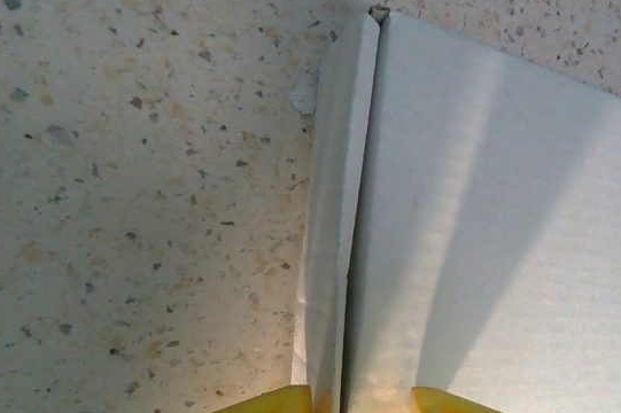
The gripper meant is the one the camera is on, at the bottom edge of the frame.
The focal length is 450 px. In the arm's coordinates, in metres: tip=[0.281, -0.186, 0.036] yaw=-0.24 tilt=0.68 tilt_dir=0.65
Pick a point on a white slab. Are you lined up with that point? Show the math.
White slab: at (535, 272)
Spot straight below the gripper: (359, 412)
Error right in the picture ≈ 0.046 m
Error up in the picture ≈ 0.030 m
Picture right, in the arm's axes = (cos(yaw), sin(yaw)) = (cos(-0.24), sin(-0.24)) = (0.971, -0.238)
Picture up, in the arm's axes = (-sin(yaw), cos(yaw)) = (0.238, 0.971)
Move = error right × picture right + error up × picture up = 0.046 × (0.971, -0.238) + 0.030 × (0.238, 0.971) = (0.052, 0.018) m
New position = tip + move = (0.281, -0.186) + (0.052, 0.018) = (0.333, -0.168) m
Length of the move = √(0.052² + 0.018²) = 0.055 m
Lined up (within 0.02 m)? 0.055 ≥ 0.02, so no
